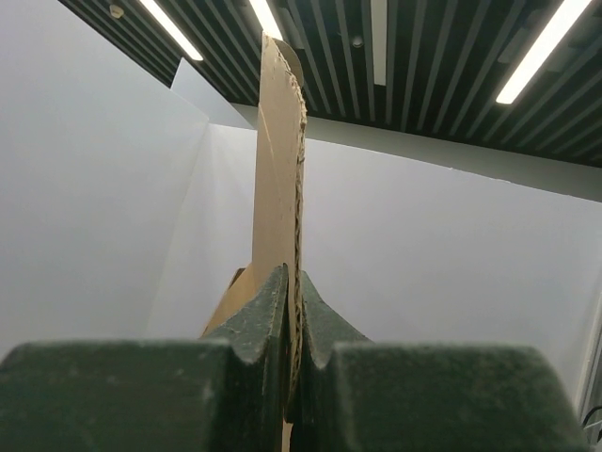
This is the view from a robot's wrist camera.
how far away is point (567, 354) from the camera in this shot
72 centimetres or so.
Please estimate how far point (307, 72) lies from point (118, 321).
They're about 246 centimetres apart.
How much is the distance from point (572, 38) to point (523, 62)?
It's about 22 centimetres.
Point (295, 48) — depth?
Approximately 256 centimetres.
